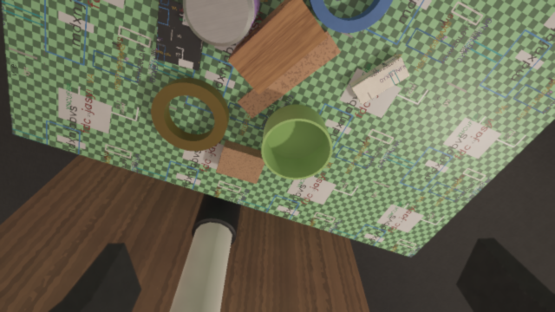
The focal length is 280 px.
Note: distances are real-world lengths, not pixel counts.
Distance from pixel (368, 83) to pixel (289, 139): 14.9 centimeters
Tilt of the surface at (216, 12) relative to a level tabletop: 0°
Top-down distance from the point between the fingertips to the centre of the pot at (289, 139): 14.7 centimeters
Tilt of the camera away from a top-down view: 32°
